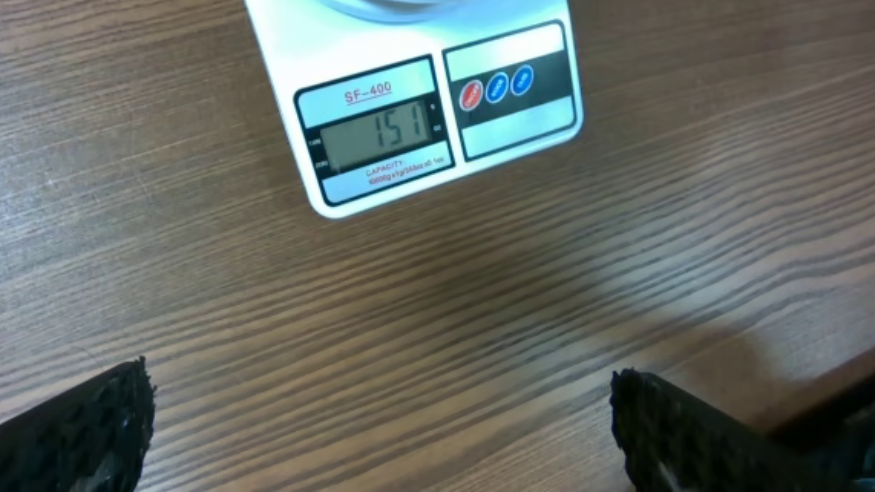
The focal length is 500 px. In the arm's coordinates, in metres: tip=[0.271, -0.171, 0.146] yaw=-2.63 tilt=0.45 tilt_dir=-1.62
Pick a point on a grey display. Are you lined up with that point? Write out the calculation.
Grey display: pixel (388, 131)
Where the gripper would land: (314, 260)
Error right in the image ≈ 0.034 m
Error up in the image ≈ 0.064 m
Image right, in the arm's axes = (cos(yaw), sin(yaw)) = (cos(-2.63), sin(-2.63)) = (-0.872, -0.490)
Image up, in the arm's axes = (-sin(yaw), cos(yaw)) = (0.490, -0.872)
Move = error right · image right + error up · image up = 0.034 · (-0.872, -0.490) + 0.064 · (0.490, -0.872) = (0.002, -0.072) m
Target = tip + move = (0.271, -0.171) + (0.002, -0.072) = (0.273, -0.243) m
Distance to move = √(0.002² + (-0.072)²) = 0.072 m
Lined up (within 0.02 m)? 0.072 ≥ 0.02, so no
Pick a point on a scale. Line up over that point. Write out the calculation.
Scale: pixel (429, 91)
Where the gripper would land: (314, 260)
Error right in the image ≈ 0.053 m
Error up in the image ≈ 0.083 m
Image right, in the arm's axes = (cos(yaw), sin(yaw)) = (cos(-2.63), sin(-2.63)) = (-0.872, -0.490)
Image up, in the arm's axes = (-sin(yaw), cos(yaw)) = (0.490, -0.872)
Move = error right · image right + error up · image up = 0.053 · (-0.872, -0.490) + 0.083 · (0.490, -0.872) = (-0.006, -0.098) m
Target = tip + move = (0.271, -0.171) + (-0.006, -0.098) = (0.265, -0.269) m
Distance to move = √((-0.006)² + (-0.098)²) = 0.098 m
Lined up before the move (within 0.02 m)? 0.098 ≥ 0.02, so no
